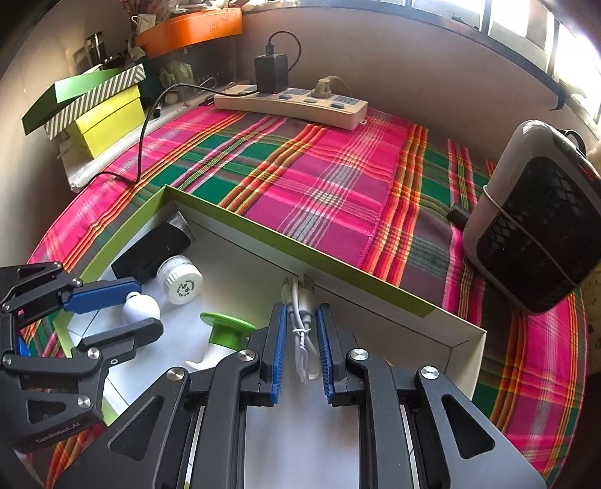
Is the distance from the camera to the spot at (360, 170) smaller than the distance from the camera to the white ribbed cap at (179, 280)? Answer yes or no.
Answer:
No
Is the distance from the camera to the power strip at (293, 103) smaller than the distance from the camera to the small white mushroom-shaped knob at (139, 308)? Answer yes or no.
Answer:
No
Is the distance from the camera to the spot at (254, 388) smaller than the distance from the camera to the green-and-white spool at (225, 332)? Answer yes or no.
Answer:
Yes
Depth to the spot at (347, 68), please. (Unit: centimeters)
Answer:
Somewhere near 33.6 centimeters.
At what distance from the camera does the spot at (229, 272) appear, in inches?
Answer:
6.0 inches or so.
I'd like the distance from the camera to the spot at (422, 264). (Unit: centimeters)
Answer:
Roughly 15.7 centimeters from the viewpoint.
